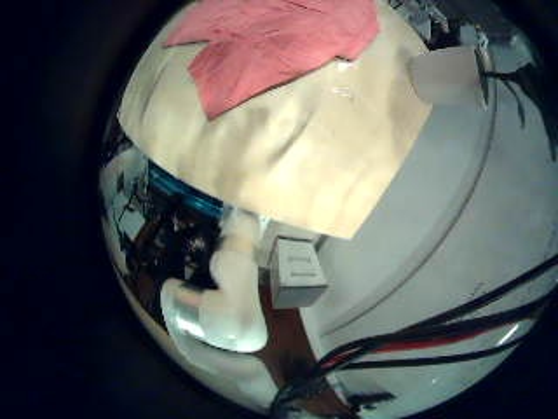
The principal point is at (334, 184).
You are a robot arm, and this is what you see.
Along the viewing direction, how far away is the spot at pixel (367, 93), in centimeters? around 27.2 centimeters
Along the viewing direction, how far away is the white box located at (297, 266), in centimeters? around 97.0 centimeters
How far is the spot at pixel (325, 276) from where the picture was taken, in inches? around 41.4 inches
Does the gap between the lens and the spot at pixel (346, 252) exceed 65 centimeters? yes
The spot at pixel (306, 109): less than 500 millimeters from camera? yes
